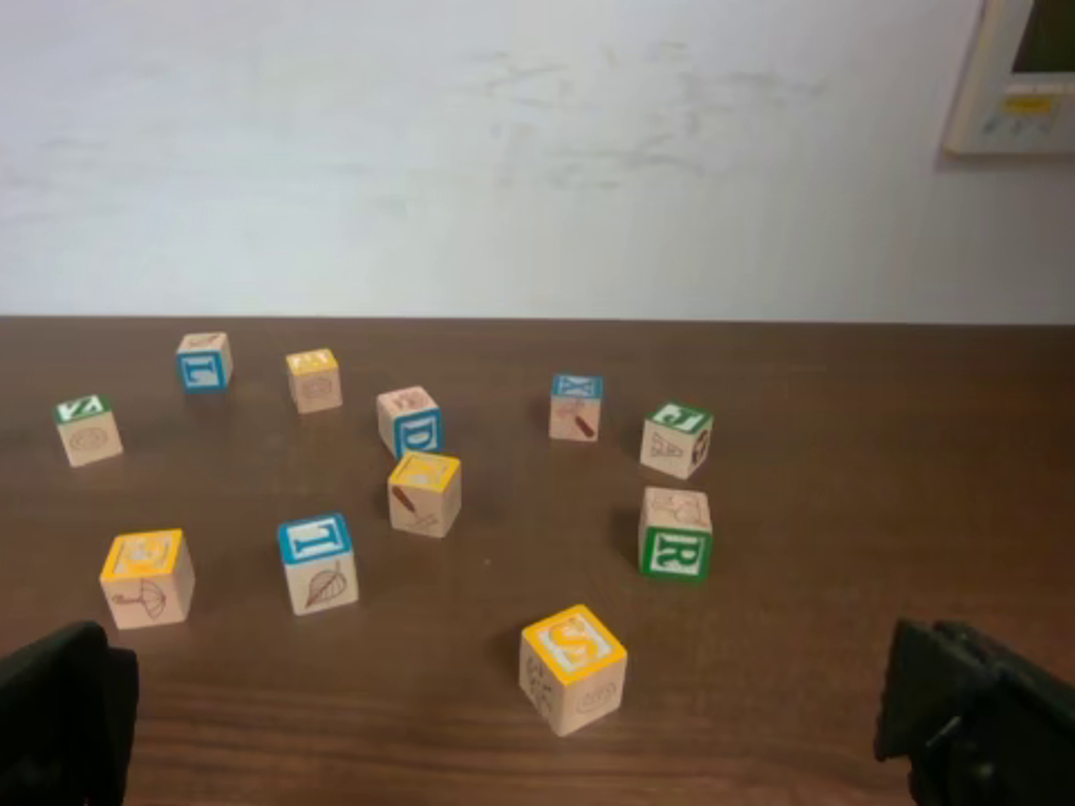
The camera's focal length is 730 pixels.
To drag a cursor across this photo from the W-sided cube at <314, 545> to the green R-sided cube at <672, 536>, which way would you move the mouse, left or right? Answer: right
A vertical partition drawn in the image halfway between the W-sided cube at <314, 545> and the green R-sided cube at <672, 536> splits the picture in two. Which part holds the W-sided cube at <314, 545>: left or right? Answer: left
